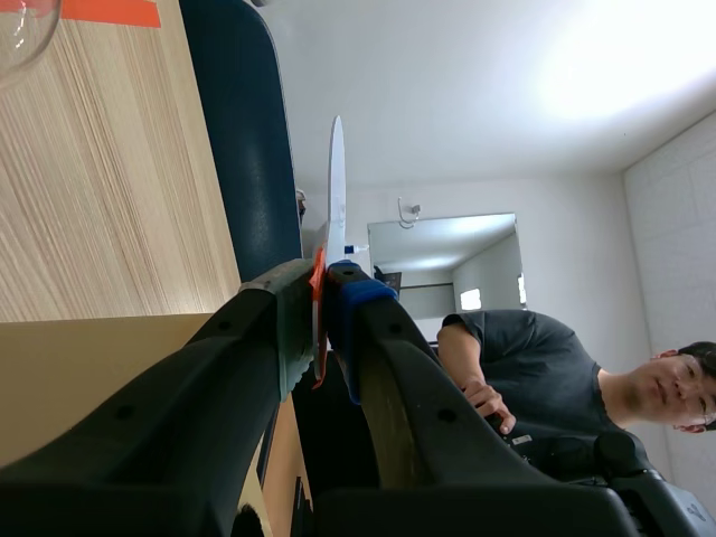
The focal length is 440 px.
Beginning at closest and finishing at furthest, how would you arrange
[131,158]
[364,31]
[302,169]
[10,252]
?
[10,252], [131,158], [364,31], [302,169]

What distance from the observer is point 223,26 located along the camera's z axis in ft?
1.61

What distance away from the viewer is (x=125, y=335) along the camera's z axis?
17.3 cm

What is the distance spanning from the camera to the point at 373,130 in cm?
216.5

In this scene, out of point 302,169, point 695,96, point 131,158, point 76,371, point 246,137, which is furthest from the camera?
point 302,169

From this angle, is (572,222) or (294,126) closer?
(294,126)

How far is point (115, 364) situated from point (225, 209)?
0.43 meters

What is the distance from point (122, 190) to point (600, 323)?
2.99 m

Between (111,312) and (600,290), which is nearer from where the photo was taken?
(111,312)

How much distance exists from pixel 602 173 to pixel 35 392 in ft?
10.71

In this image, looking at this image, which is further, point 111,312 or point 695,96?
point 695,96

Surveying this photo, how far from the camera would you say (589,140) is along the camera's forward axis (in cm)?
236.9

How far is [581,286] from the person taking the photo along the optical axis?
9.177 feet

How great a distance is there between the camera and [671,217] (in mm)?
2454

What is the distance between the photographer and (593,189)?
2.86 m

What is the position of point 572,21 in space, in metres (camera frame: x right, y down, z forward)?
(0.691, -0.814, 1.438)

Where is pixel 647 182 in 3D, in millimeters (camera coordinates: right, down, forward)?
(1713, -505, 2623)

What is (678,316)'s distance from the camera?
246.7 centimetres

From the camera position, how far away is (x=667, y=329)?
255.2cm

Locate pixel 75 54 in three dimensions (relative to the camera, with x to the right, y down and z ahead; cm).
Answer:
(-17.7, -13.0, 26.4)

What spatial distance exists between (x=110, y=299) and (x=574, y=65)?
6.220ft

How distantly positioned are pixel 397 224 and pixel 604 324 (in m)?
1.47

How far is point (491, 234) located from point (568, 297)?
66.3 centimetres
